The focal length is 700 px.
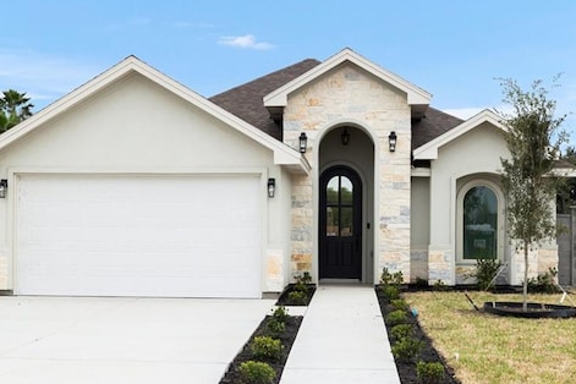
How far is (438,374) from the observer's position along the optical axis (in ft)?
23.7

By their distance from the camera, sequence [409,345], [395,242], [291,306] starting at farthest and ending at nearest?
1. [395,242]
2. [291,306]
3. [409,345]

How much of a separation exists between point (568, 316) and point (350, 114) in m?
6.95

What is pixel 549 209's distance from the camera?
42.1 feet

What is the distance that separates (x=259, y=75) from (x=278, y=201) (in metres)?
9.08

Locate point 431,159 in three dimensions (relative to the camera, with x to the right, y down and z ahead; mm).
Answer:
(3379, -763, 16724)

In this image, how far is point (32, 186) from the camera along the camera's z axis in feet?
49.2

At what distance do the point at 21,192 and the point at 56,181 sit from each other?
0.81 metres

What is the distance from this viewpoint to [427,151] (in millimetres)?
16430

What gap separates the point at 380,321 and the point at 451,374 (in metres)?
3.93

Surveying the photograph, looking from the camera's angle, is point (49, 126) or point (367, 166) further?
point (367, 166)

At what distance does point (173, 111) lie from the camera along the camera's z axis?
14.8 m

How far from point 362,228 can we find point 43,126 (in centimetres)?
815

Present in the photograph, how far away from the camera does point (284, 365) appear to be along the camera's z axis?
329 inches

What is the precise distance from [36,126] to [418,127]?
385 inches

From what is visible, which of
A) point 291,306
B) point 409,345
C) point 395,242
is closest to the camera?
point 409,345

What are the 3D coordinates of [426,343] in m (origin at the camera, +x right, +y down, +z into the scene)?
(1.92, 2.10, 9.75)

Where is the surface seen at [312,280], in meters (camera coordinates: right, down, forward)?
(0.58, 2.10, 16.61)

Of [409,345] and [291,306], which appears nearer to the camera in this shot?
[409,345]

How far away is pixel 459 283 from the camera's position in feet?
56.3

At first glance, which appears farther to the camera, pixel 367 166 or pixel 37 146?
pixel 367 166

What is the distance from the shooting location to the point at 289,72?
21.9 meters

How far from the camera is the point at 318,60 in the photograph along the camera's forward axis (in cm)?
2207
